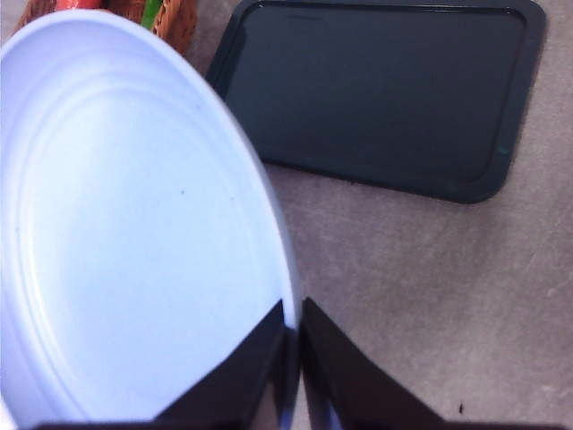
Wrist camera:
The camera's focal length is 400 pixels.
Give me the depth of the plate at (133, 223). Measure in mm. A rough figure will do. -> 171 millimeters.
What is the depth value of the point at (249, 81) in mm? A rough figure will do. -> 370 millimeters.
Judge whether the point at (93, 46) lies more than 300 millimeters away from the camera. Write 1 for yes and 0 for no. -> 0
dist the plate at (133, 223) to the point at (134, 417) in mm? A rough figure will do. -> 80 millimeters.
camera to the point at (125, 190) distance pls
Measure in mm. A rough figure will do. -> 171 millimeters.
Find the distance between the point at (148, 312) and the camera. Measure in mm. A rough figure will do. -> 169 millimeters.
